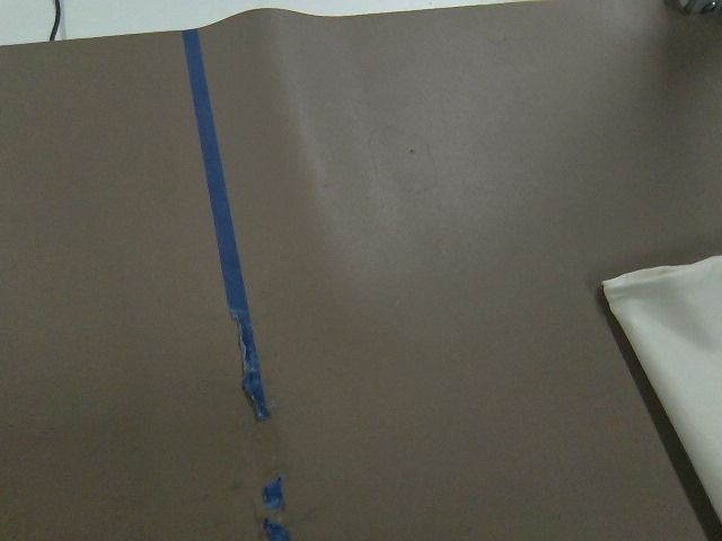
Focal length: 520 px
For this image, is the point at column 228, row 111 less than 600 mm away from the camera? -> yes
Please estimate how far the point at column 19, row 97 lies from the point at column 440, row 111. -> The estimated distance from the point at column 440, row 111 to the point at column 19, row 97 is 258 mm.
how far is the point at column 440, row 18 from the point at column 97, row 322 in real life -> Straight-line distance, the point at column 97, row 322 to the point at column 440, row 18: 303 mm.
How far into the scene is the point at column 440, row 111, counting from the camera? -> Judging by eye, the point at column 440, row 111 is 344 mm from the camera.
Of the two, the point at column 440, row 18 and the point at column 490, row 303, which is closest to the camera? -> Of the point at column 440, row 18 and the point at column 490, row 303, the shallower in depth is the point at column 490, row 303.
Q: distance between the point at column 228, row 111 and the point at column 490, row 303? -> The actual distance between the point at column 228, row 111 and the point at column 490, row 303 is close to 196 mm.
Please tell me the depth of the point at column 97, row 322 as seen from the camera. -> From where the picture was taken, the point at column 97, row 322 is about 267 mm away.
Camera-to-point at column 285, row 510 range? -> The estimated depth of the point at column 285, row 510 from the camera is 245 mm.
